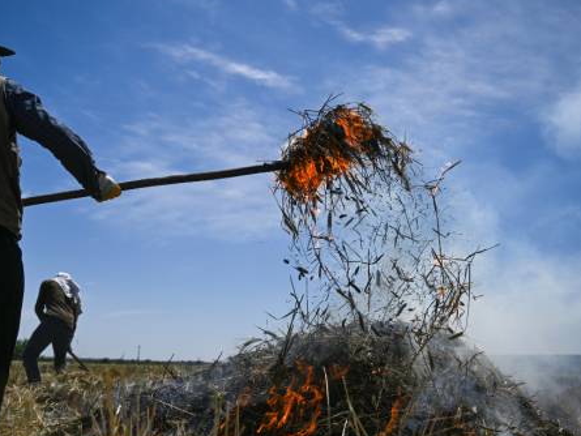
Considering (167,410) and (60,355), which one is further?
(60,355)

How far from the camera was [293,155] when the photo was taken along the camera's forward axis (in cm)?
497

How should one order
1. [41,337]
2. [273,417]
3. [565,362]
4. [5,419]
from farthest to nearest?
[565,362] → [41,337] → [5,419] → [273,417]

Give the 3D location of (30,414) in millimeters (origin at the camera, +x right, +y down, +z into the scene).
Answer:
(-1890, 1432, 4300)

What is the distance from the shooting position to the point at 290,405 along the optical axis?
3828 mm

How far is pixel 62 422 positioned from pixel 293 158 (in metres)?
2.65

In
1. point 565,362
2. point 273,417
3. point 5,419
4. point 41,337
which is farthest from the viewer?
point 565,362

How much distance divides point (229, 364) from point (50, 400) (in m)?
2.04

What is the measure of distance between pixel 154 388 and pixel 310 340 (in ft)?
4.01

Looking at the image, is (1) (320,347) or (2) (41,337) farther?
(2) (41,337)

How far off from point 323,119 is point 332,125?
115 millimetres

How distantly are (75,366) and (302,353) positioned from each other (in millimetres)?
10443

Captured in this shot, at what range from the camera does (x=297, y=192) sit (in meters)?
5.09

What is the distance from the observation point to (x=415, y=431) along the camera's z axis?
3.78 meters

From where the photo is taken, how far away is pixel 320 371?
13.8 feet

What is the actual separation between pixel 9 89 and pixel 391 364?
300cm

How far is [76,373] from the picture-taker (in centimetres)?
791

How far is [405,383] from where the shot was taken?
163 inches

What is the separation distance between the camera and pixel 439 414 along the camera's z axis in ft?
12.6

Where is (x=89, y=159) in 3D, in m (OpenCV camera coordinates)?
(-1.11, -0.32, 3.29)

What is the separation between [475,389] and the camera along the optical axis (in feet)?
14.4

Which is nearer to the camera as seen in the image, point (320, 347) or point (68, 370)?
point (320, 347)

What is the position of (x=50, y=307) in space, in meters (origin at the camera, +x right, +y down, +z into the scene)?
(-3.75, 1.40, 9.24)
